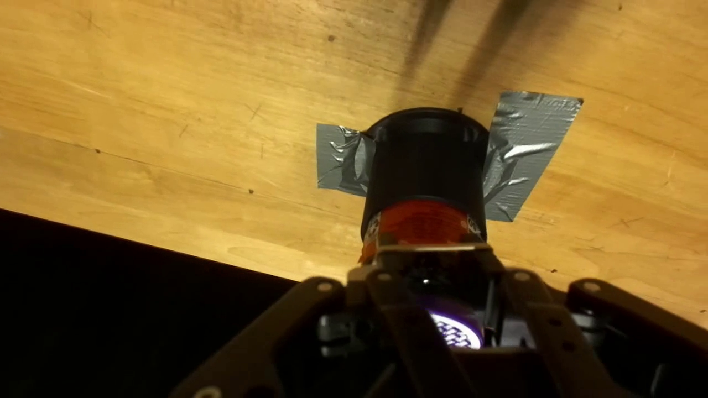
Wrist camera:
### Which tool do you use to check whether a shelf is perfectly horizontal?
A spirit level

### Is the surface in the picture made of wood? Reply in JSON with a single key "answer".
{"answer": "yes"}

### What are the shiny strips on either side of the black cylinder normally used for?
Duct tape is normally used for sticking things together or holding them in place.

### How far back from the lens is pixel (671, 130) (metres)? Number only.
0.25

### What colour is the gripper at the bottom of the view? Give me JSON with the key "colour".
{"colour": "black"}

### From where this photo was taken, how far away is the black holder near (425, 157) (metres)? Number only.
0.26

